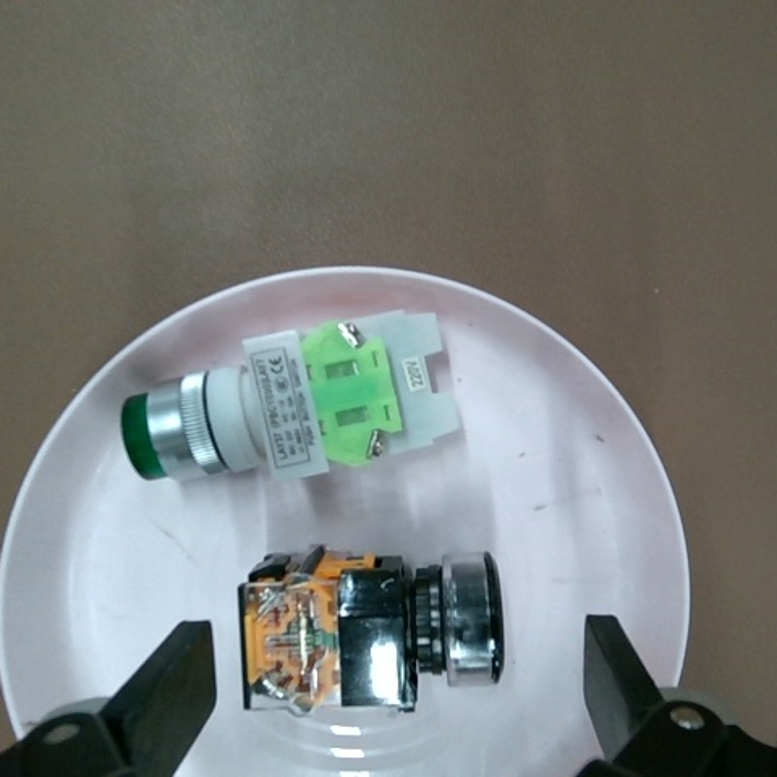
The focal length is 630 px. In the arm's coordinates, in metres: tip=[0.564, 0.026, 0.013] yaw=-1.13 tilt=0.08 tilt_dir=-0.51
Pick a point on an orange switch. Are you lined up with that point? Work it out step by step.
Orange switch: at (355, 632)
Where the gripper would land: (402, 632)
Gap right in the picture ≈ -0.012 m
Gap up in the picture ≈ 0.002 m
Picture right, in the arm's axes = (cos(yaw), sin(yaw)) = (cos(-1.13), sin(-1.13)) = (0.427, -0.904)
Picture up, in the arm's axes = (-sin(yaw), cos(yaw)) = (0.904, 0.427)
Move = gap right * picture right + gap up * picture up = -0.012 * (0.427, -0.904) + 0.002 * (0.904, 0.427) = (-0.003, 0.012) m
Target = tip + move = (0.564, 0.026) + (-0.003, 0.012) = (0.561, 0.038) m
Length of the move = sqrt((-0.003)^2 + 0.012^2) = 0.012 m
Lined up (within 0.02 m)? 0.012 < 0.02, so yes
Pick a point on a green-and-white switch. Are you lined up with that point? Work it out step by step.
Green-and-white switch: at (300, 413)
Where the gripper would land: (402, 632)
Gap right in the picture ≈ -0.025 m
Gap up in the picture ≈ 0.058 m
Picture right, in the arm's axes = (cos(yaw), sin(yaw)) = (cos(-1.13), sin(-1.13)) = (0.427, -0.904)
Picture up, in the arm's axes = (-sin(yaw), cos(yaw)) = (0.904, 0.427)
Move = gap right * picture right + gap up * picture up = -0.025 * (0.427, -0.904) + 0.058 * (0.904, 0.427) = (0.042, 0.047) m
Target = tip + move = (0.564, 0.026) + (0.042, 0.047) = (0.606, 0.073) m
Length of the move = sqrt(0.042^2 + 0.047^2) = 0.063 m
Lined up (within 0.02 m)? 0.063 >= 0.02, so no
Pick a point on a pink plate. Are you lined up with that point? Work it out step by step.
Pink plate: at (614, 468)
Where the gripper would land: (402, 632)
Gap right in the picture ≈ 0.063 m
Gap up in the picture ≈ 0.038 m
Picture right, in the arm's axes = (cos(yaw), sin(yaw)) = (cos(-1.13), sin(-1.13)) = (0.427, -0.904)
Picture up, in the arm's axes = (-sin(yaw), cos(yaw)) = (0.904, 0.427)
Move = gap right * picture right + gap up * picture up = 0.063 * (0.427, -0.904) + 0.038 * (0.904, 0.427) = (0.061, -0.041) m
Target = tip + move = (0.564, 0.026) + (0.061, -0.041) = (0.625, -0.015) m
Length of the move = sqrt(0.061^2 + (-0.041)^2) = 0.073 m
Lined up (within 0.02 m)? 0.073 >= 0.02, so no
